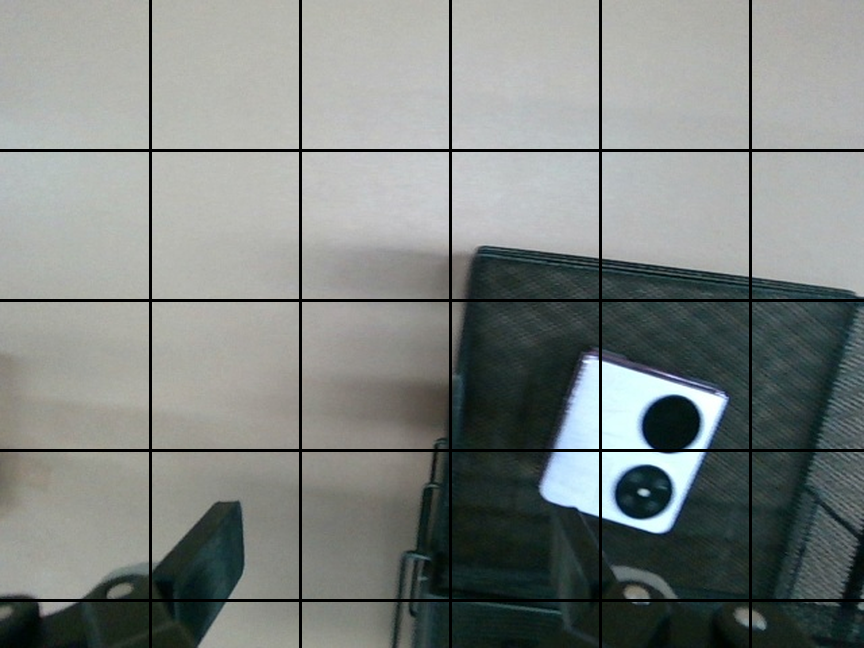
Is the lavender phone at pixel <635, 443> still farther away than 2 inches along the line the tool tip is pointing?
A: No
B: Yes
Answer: B
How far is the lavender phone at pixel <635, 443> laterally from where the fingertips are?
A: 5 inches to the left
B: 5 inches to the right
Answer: B
